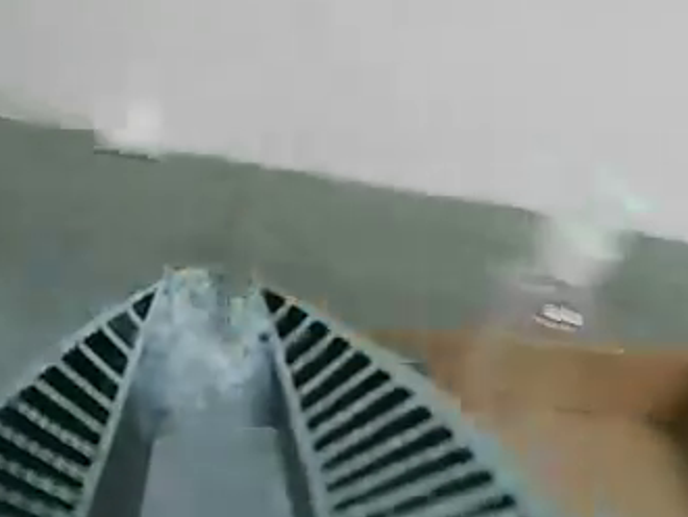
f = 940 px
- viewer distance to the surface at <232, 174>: 50.6 centimeters
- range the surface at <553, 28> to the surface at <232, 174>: 18.6 centimeters
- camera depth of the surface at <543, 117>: 53.7 centimeters
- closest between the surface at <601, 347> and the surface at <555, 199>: the surface at <601, 347>
